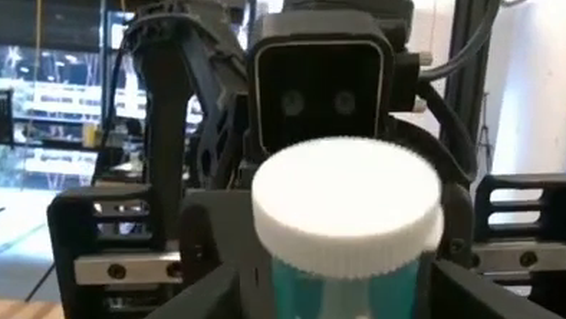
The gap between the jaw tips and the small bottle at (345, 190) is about 0.05 m.
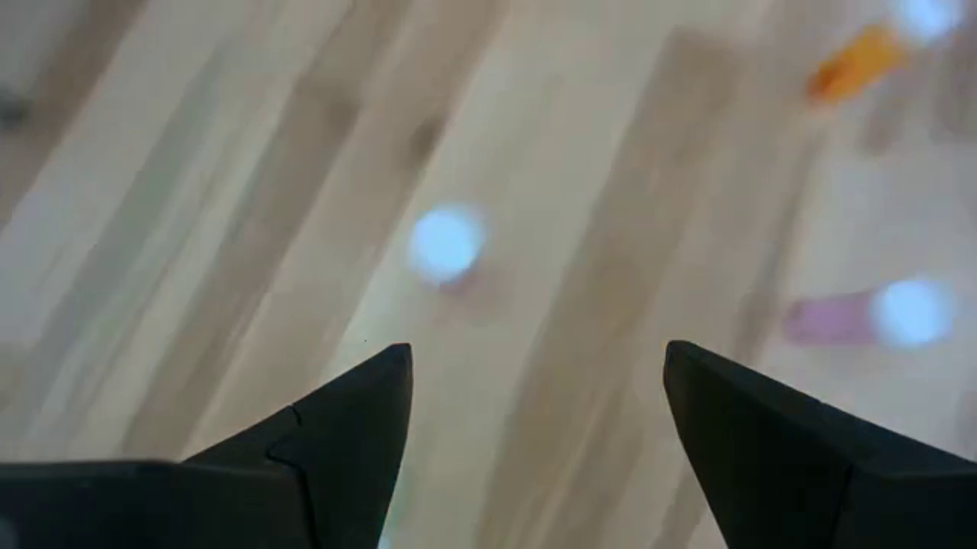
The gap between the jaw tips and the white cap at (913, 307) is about 0.17 m.
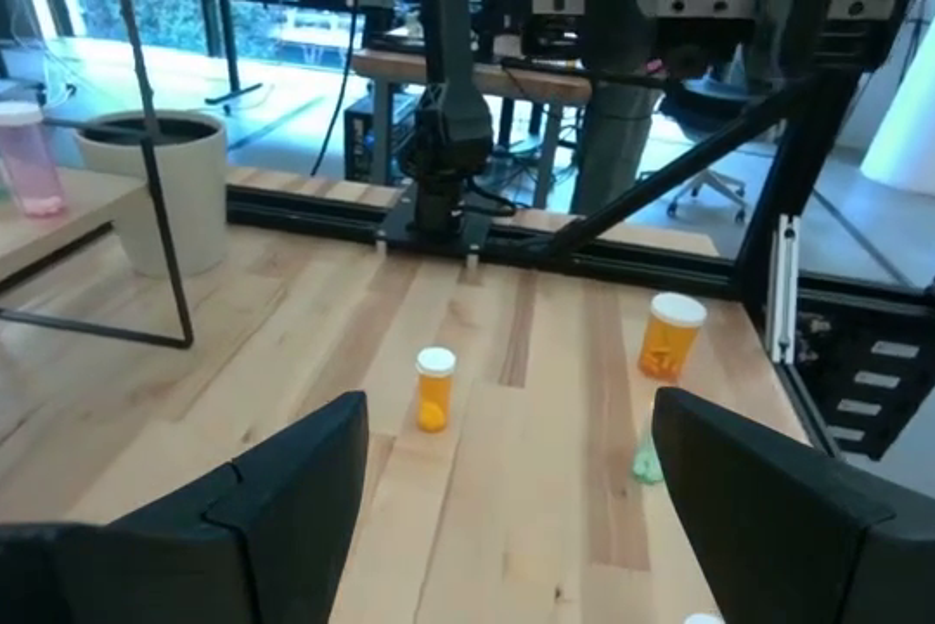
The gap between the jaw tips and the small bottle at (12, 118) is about 0.35 m.
